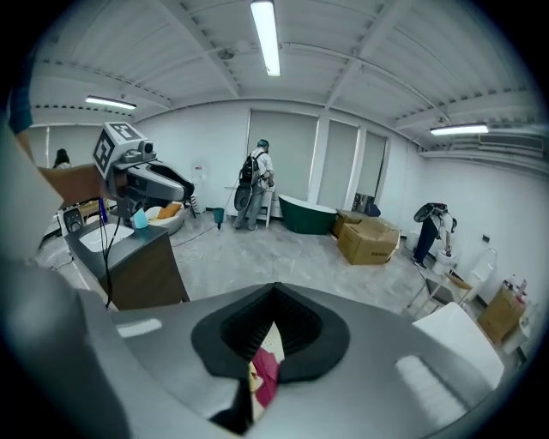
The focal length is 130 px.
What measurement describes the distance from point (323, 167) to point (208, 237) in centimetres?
294.8

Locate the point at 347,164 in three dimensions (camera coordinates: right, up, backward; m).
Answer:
(1.868, 1.382, -2.824)

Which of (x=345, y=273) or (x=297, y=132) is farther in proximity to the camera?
(x=297, y=132)

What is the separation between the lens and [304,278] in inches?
59.90

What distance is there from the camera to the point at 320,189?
3.090 meters

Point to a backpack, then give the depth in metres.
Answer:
[250, 168], 2.063 metres

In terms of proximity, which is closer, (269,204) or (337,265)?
(337,265)

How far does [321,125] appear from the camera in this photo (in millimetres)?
2494

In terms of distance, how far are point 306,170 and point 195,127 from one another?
10.075ft

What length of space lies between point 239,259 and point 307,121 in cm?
326.6

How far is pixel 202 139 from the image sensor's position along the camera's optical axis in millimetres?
2740

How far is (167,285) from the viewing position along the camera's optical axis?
2.205 ft

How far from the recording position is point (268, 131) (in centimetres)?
273.8

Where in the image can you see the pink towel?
[266, 373]

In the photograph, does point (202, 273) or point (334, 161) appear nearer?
point (202, 273)

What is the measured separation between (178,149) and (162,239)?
3543 millimetres

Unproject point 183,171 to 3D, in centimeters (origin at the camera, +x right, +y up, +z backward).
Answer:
(-246.2, 132.0, -305.2)

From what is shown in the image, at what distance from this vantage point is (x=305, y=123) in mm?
2615

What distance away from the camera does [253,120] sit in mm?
2655
